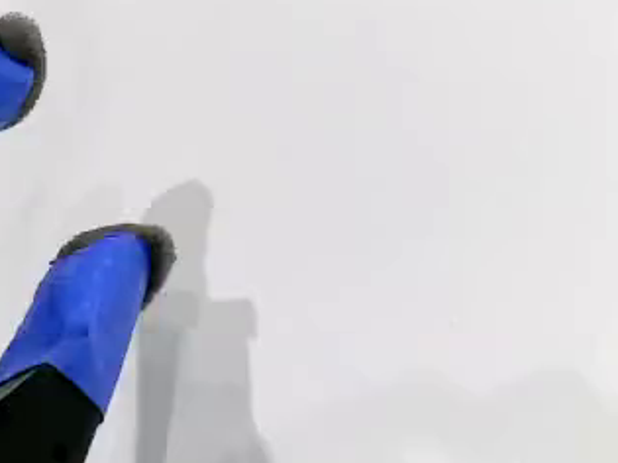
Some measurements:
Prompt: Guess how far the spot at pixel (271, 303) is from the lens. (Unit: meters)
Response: About 0.172 meters

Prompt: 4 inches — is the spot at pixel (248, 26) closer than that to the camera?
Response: Nope

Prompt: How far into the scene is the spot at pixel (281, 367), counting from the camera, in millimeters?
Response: About 169 millimeters

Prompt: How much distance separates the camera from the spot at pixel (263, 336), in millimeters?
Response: About 172 millimeters

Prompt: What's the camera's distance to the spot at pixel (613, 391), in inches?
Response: About 5.4 inches

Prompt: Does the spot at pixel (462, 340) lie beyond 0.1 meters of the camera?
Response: Yep

